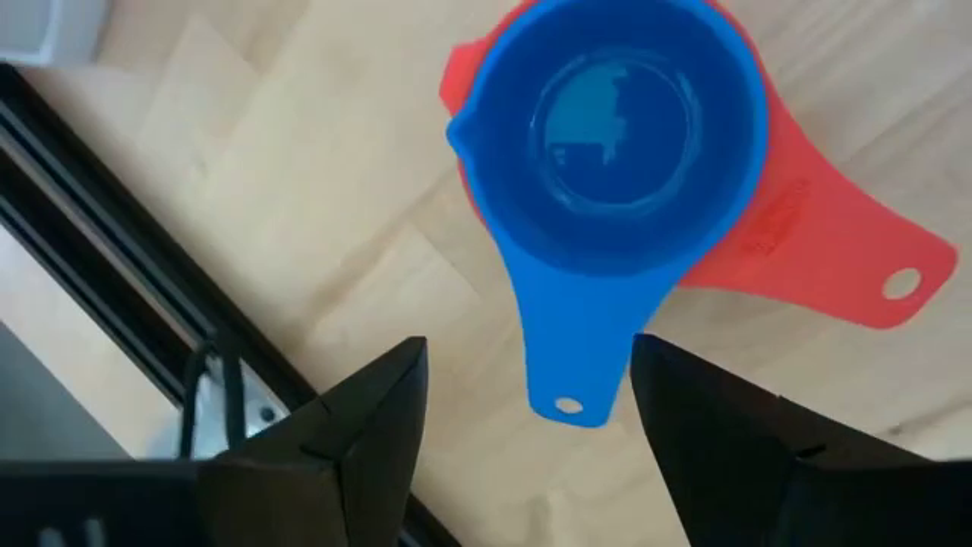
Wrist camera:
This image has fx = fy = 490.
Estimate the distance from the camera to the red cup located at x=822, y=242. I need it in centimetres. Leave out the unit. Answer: 13.1
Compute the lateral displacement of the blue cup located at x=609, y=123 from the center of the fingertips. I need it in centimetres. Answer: right 2.8
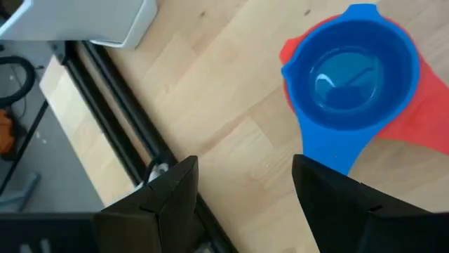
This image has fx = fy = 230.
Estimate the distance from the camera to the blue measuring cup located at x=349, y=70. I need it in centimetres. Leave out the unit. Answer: 18.2
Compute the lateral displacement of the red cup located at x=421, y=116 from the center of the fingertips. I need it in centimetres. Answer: right 11.5
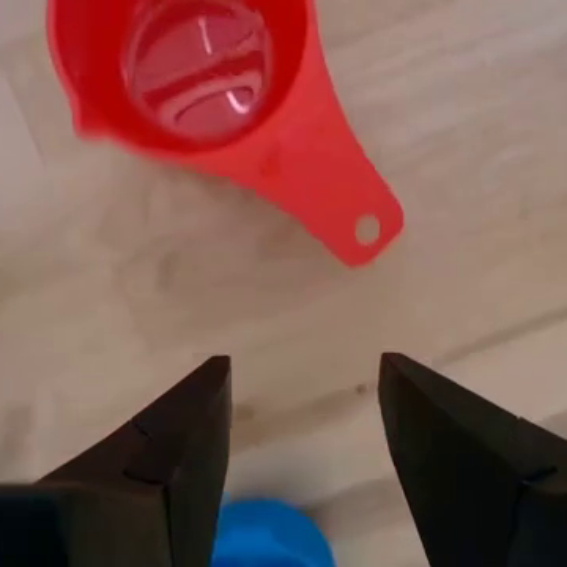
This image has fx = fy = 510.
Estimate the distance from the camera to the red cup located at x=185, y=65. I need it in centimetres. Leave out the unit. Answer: 20.8
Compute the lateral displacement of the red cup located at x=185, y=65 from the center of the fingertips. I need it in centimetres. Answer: left 4.1
